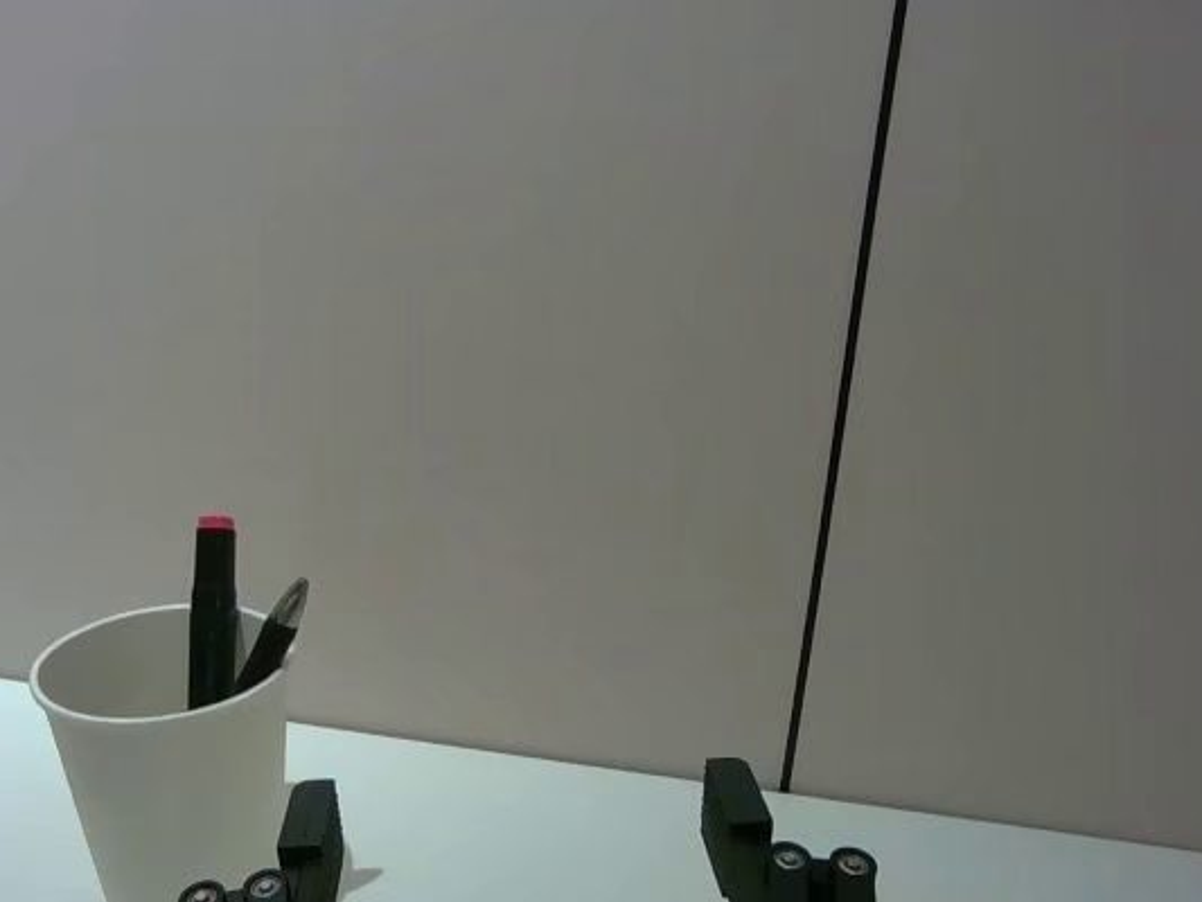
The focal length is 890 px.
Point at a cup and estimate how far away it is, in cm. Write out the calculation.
Location: (177, 788)
Edges: (80, 813), (286, 740)
Size in pixels = sqrt((286 - 80)^2 + (813 - 740)^2) = 219 px
Actual size: about 7.3 cm
Depth = focal length * actual size / size in pixels = 890 * 7.3 / 219 = 29.7 cm
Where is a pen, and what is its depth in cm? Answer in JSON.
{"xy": [276, 632], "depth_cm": 31.0}
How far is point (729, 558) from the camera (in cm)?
41.1
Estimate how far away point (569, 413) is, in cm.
40.2
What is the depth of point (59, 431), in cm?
46.0
